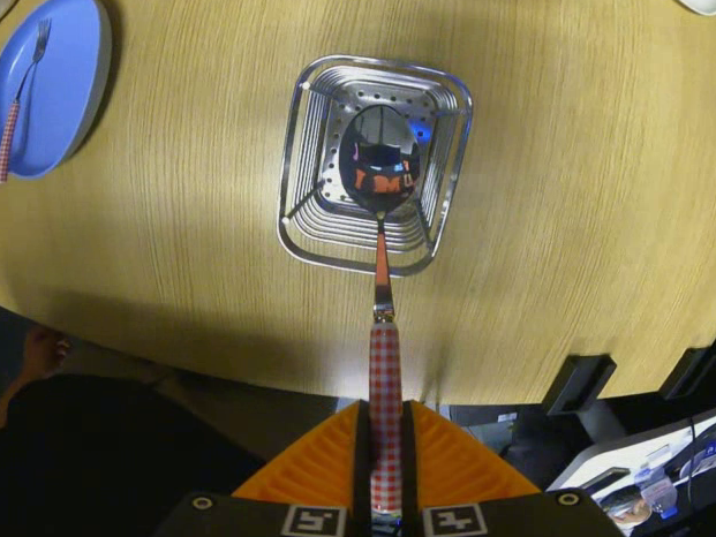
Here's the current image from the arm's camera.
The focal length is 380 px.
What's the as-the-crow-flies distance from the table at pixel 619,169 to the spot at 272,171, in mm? around 256 millimetres
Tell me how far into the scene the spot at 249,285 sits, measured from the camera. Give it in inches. around 12.1 inches
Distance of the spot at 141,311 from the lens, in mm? around 338 millimetres
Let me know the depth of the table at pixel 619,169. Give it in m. around 0.221 metres
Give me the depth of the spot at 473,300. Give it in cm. around 29.2 centimetres
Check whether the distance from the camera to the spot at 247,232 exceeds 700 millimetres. no
